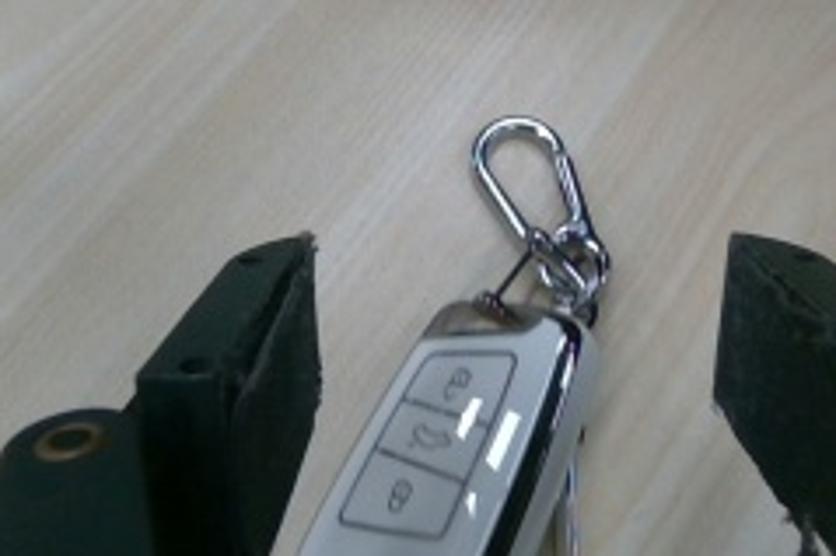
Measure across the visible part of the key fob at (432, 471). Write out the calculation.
Physical span: about 3.8 cm
Edges: (359, 443), (552, 518)
Apparent span = sqrt((552 - 359)^2 + (518 - 443)^2) = 207 px
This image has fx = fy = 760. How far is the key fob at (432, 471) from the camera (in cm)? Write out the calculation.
Depth = focal length * physical span / apparent span = 760 * 3.8 / 207 = 14.0 cm
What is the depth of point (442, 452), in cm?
13.3
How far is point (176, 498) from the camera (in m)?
0.070
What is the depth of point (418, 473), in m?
0.133
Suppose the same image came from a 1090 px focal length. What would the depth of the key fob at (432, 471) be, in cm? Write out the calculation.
Depth = focal length * physical span / apparent span = 1090 * 3.8 / 207 = 20.0 cm
